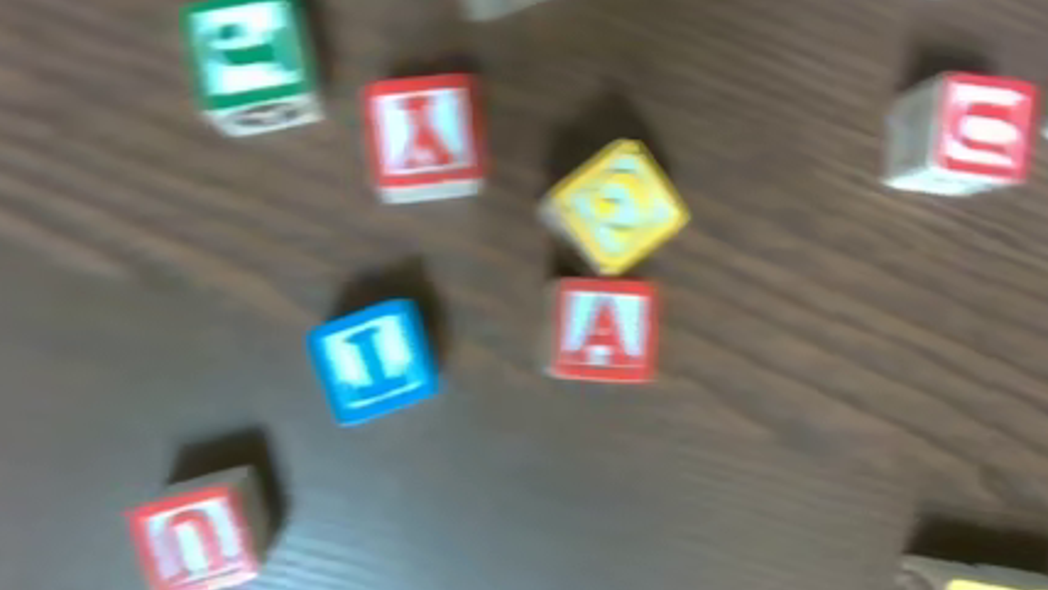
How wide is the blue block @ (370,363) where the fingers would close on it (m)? 0.034 m
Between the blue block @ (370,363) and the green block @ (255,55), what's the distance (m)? 0.091 m
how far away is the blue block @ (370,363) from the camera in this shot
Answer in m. 0.233 m
